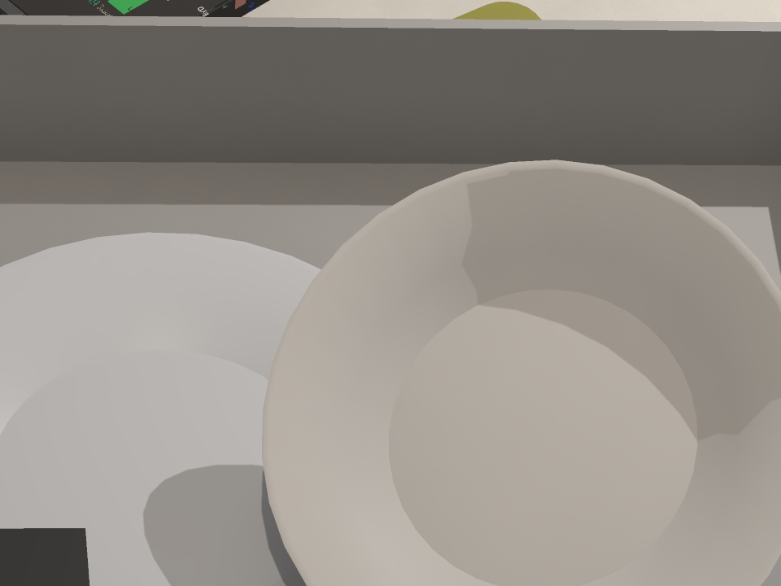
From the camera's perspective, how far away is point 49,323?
3.624 ft

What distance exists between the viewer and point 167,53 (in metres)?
1.134

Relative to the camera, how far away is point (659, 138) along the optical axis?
1.182m

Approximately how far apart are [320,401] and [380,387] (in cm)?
2.2

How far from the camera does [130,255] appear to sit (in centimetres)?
112.2

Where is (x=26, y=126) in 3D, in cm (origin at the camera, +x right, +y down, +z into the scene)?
(-13.9, -6.3, 115.9)

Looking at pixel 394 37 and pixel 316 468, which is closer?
pixel 316 468

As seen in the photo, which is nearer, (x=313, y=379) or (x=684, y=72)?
(x=313, y=379)

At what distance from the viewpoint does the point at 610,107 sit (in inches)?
45.96

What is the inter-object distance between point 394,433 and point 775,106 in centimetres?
22.8

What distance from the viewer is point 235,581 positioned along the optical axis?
1.040 meters

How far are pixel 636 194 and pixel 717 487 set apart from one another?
103 mm

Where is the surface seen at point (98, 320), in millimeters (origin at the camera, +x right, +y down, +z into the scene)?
(-107, 10, 1109)

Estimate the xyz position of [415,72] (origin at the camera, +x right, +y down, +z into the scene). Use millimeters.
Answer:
(9, -83, 1148)

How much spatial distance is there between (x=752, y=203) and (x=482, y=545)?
0.735 ft

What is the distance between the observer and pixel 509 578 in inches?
40.27

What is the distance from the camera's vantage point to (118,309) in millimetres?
1112

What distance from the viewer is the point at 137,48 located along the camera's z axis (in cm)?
113.2

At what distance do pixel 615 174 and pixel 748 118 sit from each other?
0.154 m

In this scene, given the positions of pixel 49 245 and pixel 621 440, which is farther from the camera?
pixel 49 245

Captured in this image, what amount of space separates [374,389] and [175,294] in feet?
0.349
